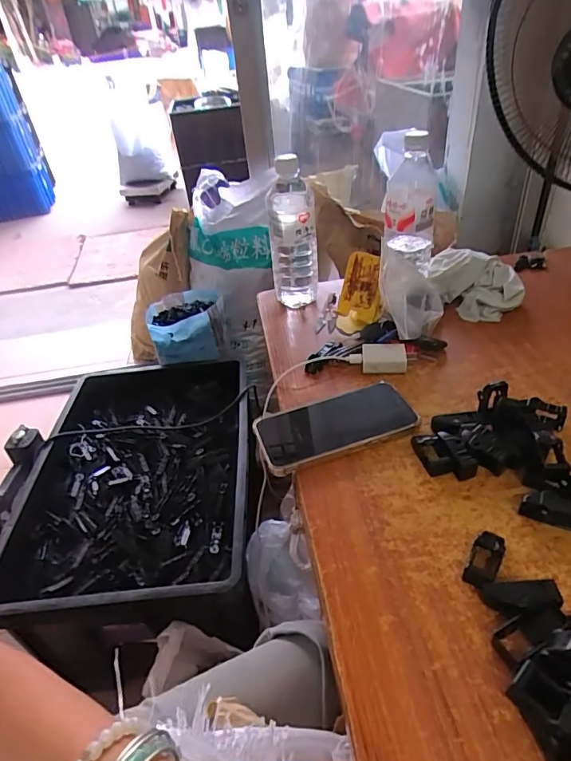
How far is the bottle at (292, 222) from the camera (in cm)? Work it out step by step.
Endpoints: (286, 153), (298, 309)
Actual size ~ 23.1 cm
Size in the image = sqrt((298 - 286)**2 + (309 - 153)**2) = 156 px
Focal length ~ 460 px
Depth = focal length * actual size / size in the image = 460 * 23.1 / 156 = 68.1 cm
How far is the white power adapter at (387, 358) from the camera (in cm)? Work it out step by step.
Endpoints: (361, 358), (407, 358)
Actual size ~ 5.7 cm
Size in the image = 407 - 361 = 46 px
Depth = focal length * actual size / size in the image = 460 * 5.7 / 46 = 57.0 cm
